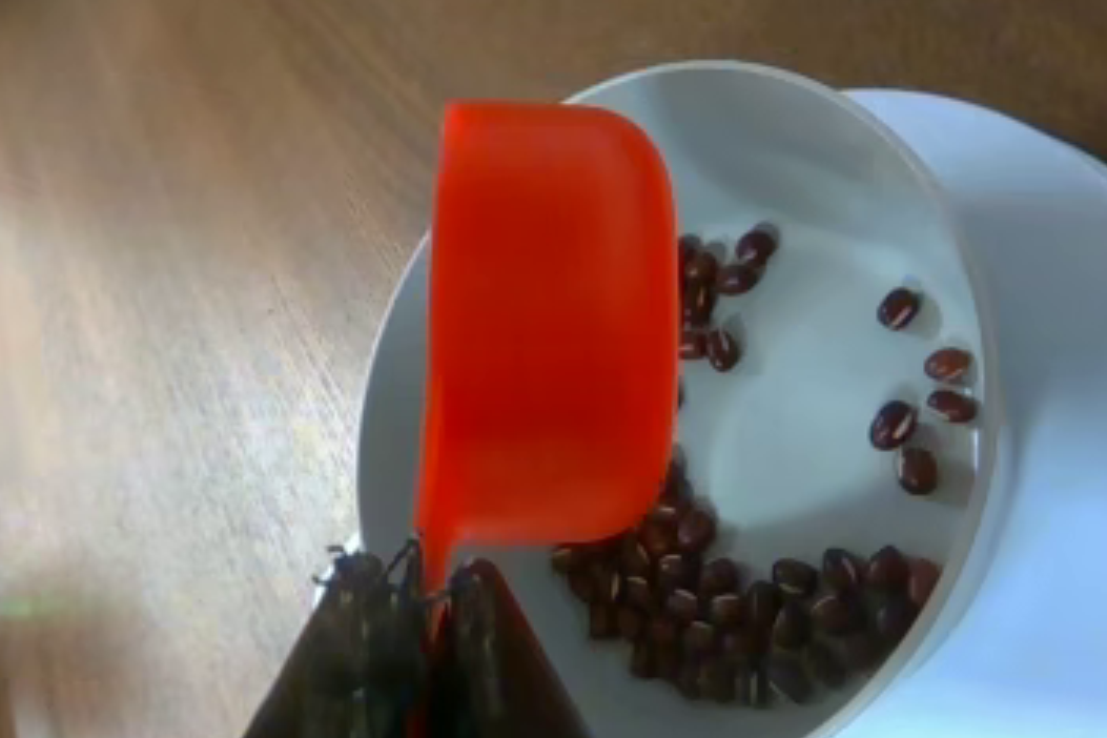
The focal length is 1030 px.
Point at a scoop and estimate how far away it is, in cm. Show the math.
Location: (553, 225)
Edge pixels: (540, 541), (566, 106)
Span in the image = √((566 - 540)² + (541 - 106)²) = 436 px
Physical span ≈ 4.3 cm
Distance = focal length · physical span / span in the image = 1030 · 4.3 / 436 = 10.2 cm
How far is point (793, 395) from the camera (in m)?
0.192
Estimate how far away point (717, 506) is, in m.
0.194
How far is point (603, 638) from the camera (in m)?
0.195
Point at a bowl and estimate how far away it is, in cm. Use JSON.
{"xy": [777, 156], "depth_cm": 18.5}
